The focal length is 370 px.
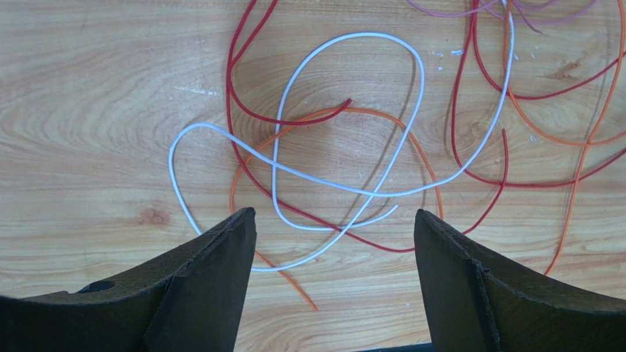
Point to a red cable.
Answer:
(229, 83)

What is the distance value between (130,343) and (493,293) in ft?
0.218

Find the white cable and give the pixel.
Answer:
(351, 35)

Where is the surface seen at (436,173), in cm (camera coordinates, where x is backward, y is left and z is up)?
(-23.2, -7.9, 0.2)

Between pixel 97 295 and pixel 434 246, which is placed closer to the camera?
pixel 97 295

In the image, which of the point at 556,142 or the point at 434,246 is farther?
the point at 556,142

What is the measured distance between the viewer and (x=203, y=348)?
94 mm

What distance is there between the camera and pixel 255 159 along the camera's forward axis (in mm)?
215

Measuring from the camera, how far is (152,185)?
0.212 m

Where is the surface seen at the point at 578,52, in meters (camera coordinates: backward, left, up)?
(-0.217, -0.164, 0.076)

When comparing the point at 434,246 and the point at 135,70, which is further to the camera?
the point at 135,70

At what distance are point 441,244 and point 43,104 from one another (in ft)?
0.655

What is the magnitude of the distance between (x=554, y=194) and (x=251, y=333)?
0.230m

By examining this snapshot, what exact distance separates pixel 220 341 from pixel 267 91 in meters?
0.134

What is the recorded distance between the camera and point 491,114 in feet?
0.733

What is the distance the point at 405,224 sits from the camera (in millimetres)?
241

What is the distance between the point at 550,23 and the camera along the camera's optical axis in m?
0.209

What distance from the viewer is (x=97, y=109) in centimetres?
19.6

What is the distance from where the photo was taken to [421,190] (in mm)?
234
